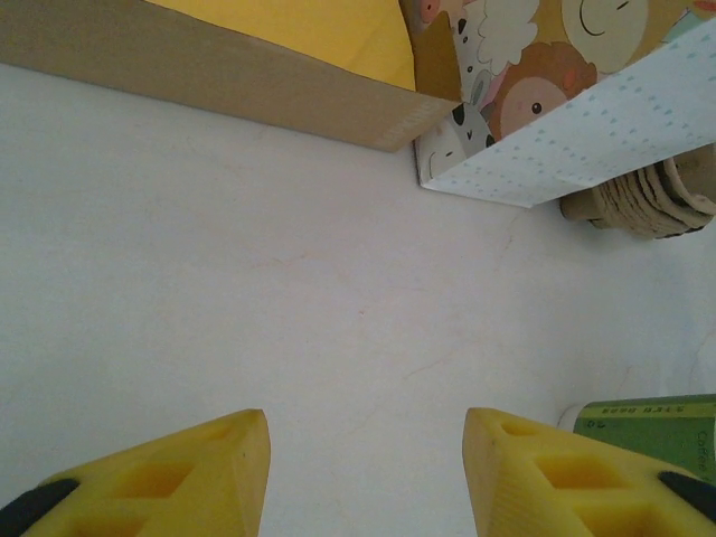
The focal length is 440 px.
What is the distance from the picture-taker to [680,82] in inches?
7.36

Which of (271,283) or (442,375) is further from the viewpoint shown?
(442,375)

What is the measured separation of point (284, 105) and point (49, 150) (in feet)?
0.33

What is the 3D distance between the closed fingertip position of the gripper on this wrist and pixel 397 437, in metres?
0.15

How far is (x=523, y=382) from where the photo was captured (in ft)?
0.95

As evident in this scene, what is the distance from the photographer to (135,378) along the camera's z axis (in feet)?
0.56

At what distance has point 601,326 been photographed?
1.175ft

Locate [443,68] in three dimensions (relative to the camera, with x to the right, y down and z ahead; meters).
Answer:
(0.047, -0.109, 0.240)

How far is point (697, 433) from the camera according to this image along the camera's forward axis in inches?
9.10

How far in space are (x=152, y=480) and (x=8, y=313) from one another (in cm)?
12.1

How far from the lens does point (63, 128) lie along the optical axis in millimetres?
175

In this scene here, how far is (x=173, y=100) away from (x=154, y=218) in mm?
56

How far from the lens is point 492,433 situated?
0.08 m

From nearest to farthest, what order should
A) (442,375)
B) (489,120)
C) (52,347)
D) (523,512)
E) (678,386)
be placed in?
(523,512), (52,347), (489,120), (442,375), (678,386)

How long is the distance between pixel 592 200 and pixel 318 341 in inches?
9.46

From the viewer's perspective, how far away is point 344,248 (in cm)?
23.6

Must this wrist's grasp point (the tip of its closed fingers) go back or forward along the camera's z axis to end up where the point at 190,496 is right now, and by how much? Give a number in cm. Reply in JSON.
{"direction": "back", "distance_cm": 3.4}

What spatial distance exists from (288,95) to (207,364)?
12.4 centimetres

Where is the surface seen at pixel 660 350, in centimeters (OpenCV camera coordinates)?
(28.0, 7.7, 40.4)

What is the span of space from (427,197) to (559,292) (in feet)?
0.46

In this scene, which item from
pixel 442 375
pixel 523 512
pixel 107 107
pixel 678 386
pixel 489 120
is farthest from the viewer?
pixel 678 386

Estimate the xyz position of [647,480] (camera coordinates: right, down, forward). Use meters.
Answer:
(0.041, 0.030, 0.061)

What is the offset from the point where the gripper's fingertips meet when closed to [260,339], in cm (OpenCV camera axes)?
(-4.6, -0.2, 10.7)

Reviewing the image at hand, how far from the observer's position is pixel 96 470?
0.07m

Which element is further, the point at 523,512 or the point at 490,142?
the point at 490,142

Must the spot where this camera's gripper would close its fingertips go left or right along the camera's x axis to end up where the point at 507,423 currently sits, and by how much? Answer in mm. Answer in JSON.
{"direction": "right", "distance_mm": 26}

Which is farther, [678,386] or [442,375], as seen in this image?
[678,386]
